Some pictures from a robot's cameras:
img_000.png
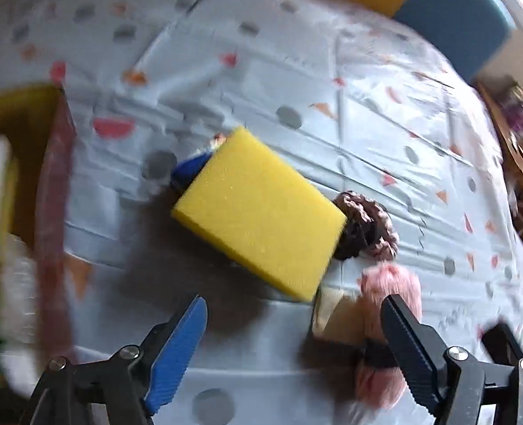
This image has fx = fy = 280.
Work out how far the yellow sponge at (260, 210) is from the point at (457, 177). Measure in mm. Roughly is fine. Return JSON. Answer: {"estimate_mm": 408}
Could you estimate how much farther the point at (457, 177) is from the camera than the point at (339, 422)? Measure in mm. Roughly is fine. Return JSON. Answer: {"estimate_mm": 208}
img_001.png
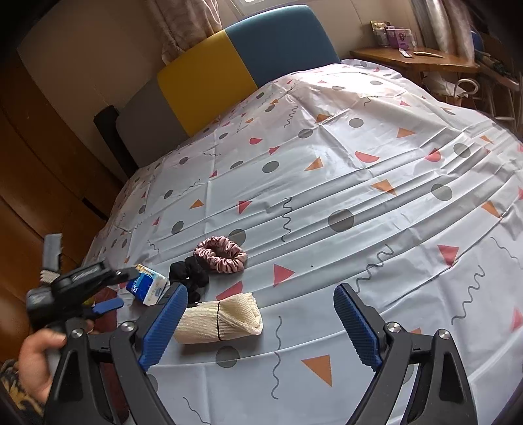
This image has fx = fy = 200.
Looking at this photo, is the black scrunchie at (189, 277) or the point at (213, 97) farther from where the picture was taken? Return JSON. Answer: {"estimate": "point at (213, 97)"}
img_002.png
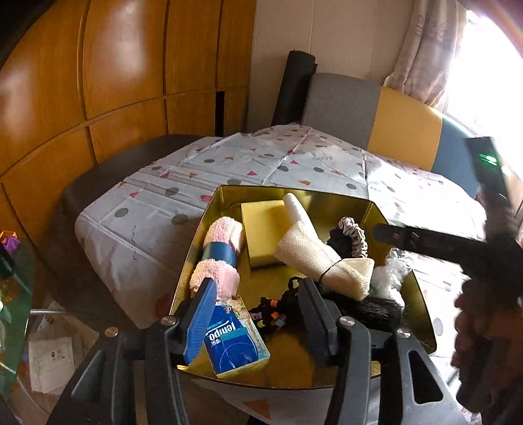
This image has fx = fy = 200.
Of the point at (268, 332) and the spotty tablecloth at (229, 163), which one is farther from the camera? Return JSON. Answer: {"estimate": "spotty tablecloth at (229, 163)"}
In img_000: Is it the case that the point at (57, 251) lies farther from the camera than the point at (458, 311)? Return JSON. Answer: {"estimate": false}
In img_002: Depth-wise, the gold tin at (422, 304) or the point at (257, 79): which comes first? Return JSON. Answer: {"estimate": "gold tin at (422, 304)"}
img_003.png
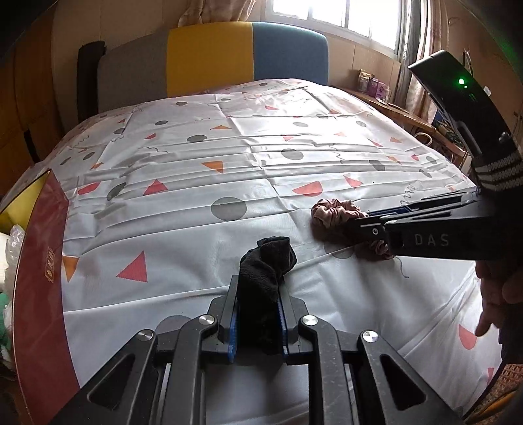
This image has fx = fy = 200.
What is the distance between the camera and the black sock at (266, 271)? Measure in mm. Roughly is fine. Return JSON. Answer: {"estimate_mm": 101}
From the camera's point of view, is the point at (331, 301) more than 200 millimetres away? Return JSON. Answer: {"estimate": false}
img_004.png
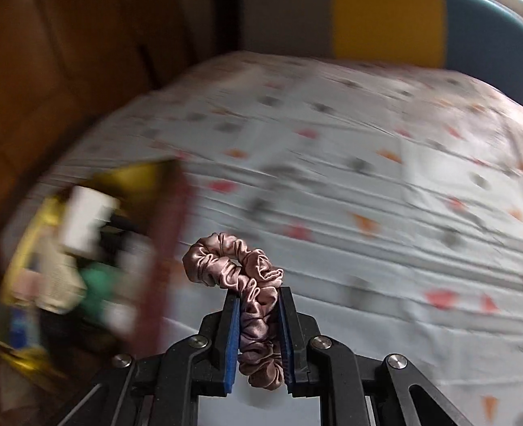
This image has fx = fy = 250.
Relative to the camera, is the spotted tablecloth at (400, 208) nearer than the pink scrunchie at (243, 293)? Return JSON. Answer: {"estimate": false}
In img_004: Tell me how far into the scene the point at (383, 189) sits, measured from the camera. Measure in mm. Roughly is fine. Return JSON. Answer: {"estimate_mm": 272}
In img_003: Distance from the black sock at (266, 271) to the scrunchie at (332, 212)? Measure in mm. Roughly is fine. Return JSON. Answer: {"estimate_mm": 87}
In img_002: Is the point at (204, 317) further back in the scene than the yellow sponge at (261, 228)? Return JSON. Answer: {"estimate": false}
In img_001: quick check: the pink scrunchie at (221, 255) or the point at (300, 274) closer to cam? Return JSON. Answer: {"estimate": "point at (300, 274)"}
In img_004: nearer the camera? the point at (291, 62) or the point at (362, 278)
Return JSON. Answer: {"estimate": "point at (362, 278)"}
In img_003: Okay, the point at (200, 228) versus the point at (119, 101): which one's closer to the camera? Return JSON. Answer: {"estimate": "point at (200, 228)"}
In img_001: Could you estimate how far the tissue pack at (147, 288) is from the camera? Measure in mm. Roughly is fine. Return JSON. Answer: {"estimate_mm": 256}
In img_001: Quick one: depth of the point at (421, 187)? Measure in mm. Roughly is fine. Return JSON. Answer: {"estimate_mm": 184}
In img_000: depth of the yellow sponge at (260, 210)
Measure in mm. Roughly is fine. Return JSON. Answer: {"estimate_mm": 160}
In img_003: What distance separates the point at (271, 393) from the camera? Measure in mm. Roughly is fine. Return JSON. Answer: {"estimate_mm": 79}
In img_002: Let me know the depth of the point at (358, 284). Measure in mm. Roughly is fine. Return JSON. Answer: {"estimate_mm": 163}
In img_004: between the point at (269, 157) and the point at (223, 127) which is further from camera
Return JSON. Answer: {"estimate": "point at (223, 127)"}
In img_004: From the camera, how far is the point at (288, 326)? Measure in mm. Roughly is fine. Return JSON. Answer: {"estimate_mm": 86}
